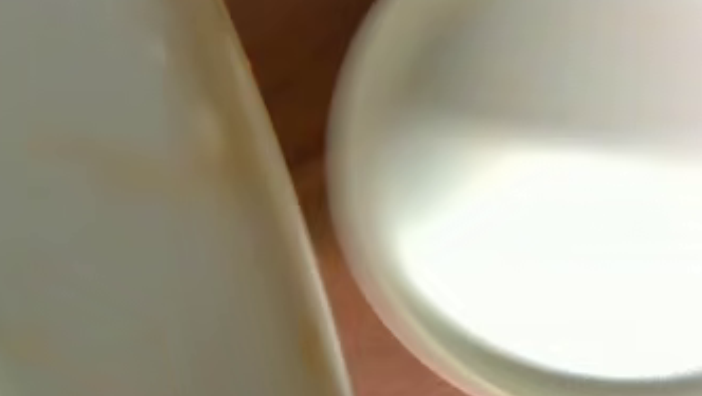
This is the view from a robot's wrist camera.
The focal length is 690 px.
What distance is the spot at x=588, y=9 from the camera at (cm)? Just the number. 24.3
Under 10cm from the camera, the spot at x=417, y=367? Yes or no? no
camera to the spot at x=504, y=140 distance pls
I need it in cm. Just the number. 24.8
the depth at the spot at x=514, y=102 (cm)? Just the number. 24.9
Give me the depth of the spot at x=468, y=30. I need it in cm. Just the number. 25.2
